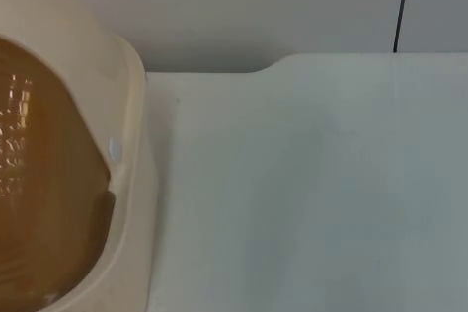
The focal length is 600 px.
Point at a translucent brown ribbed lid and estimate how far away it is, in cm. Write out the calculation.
Pixel: (53, 200)
Edges: (53, 73), (53, 301)
Apparent size = 301 − 73 = 228 px
Actual size ≈ 13.9 cm
Distance from the camera = focal length × actual size / apparent size = 600 × 13.9 / 228 = 36.6 cm
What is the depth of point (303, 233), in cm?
55.6
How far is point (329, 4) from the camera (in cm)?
61.5
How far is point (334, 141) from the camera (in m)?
0.61
